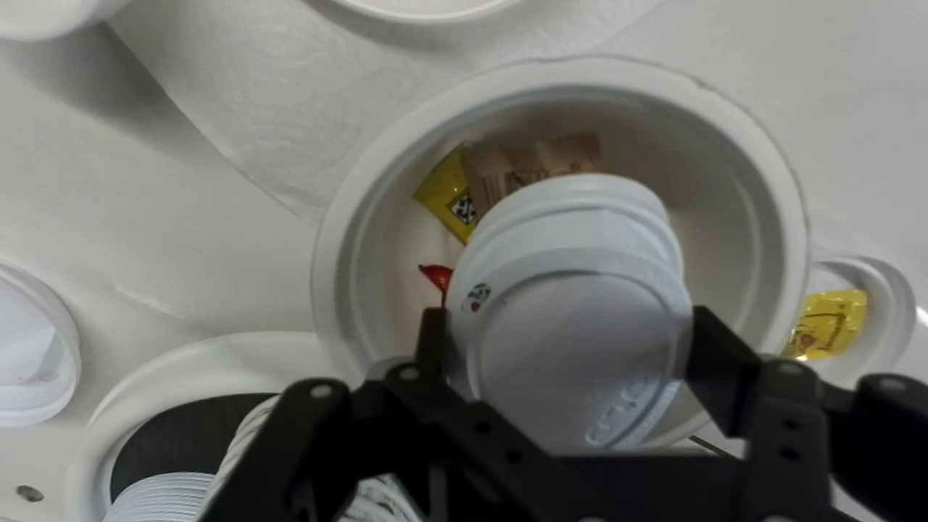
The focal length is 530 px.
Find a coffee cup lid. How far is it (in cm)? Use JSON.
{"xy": [579, 348], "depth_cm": 15.0}
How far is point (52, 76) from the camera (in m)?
0.183
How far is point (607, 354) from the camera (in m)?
0.151
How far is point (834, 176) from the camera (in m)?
0.200
